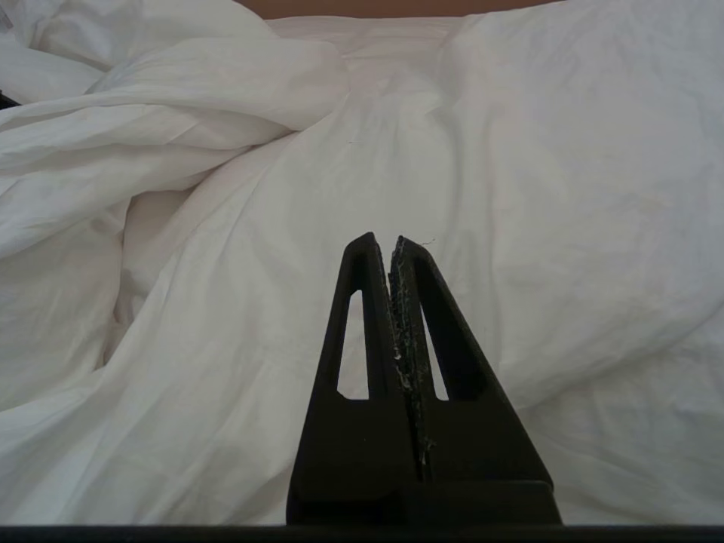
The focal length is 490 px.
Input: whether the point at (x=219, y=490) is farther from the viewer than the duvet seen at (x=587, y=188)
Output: no
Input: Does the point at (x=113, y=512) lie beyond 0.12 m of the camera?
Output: yes
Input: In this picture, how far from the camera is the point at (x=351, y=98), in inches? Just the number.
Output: 19.7
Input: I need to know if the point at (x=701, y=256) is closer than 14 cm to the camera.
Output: no
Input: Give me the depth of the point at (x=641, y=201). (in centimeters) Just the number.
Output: 33.3
